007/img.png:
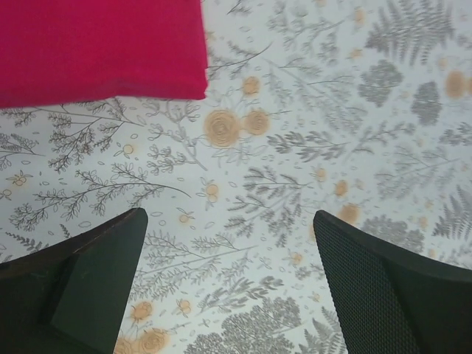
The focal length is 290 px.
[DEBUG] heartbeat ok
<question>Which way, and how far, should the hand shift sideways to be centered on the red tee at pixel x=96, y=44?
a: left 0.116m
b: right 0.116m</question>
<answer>a: left 0.116m</answer>
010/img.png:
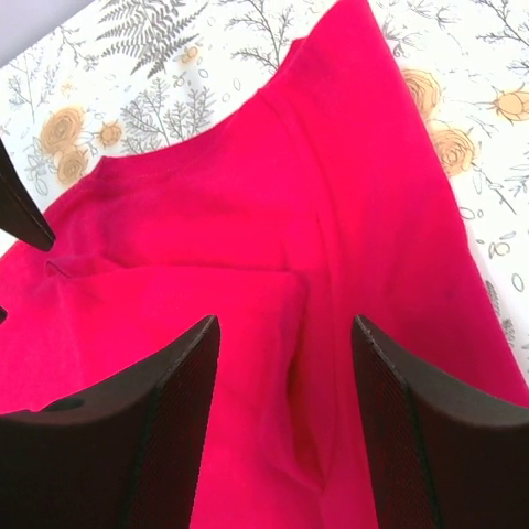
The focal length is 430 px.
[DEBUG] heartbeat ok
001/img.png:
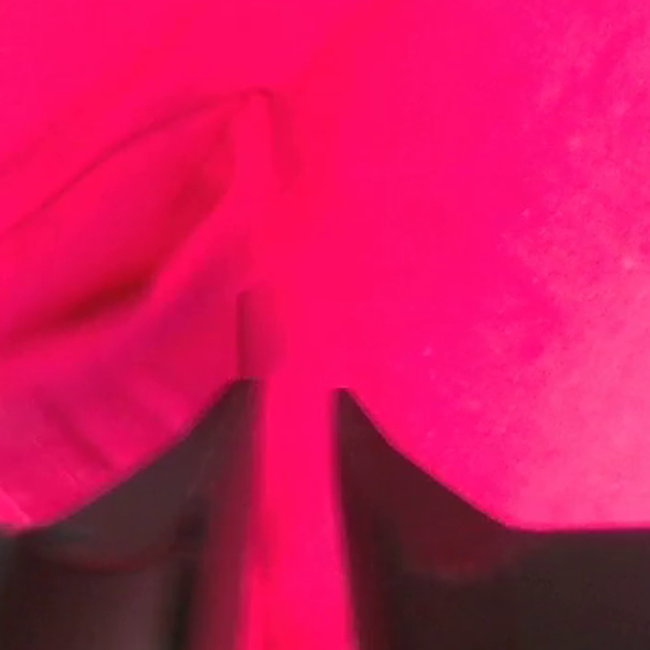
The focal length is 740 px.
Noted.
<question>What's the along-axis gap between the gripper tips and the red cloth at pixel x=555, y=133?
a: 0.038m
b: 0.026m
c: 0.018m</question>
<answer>a: 0.038m</answer>
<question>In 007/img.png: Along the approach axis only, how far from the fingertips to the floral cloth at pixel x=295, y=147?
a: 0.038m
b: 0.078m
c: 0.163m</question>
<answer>c: 0.163m</answer>
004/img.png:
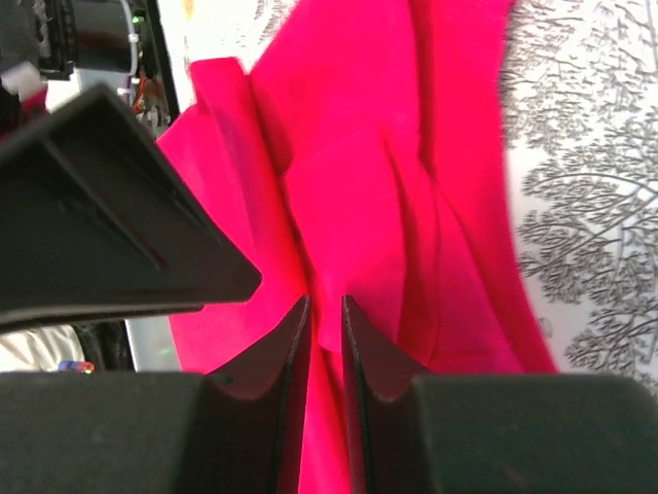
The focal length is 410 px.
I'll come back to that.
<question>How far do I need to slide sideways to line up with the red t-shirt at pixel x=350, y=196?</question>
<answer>Right 0.009m.</answer>
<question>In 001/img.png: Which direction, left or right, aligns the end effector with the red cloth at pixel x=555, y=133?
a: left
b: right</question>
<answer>b: right</answer>
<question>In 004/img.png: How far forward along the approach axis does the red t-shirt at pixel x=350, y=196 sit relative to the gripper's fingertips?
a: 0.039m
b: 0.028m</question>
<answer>a: 0.039m</answer>
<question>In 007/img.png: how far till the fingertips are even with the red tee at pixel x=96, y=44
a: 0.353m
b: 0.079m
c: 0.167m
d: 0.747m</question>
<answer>c: 0.167m</answer>
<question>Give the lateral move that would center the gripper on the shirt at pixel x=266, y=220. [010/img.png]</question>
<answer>Left 0.011m.</answer>
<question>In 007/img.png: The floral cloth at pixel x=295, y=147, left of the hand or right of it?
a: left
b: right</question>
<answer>b: right</answer>
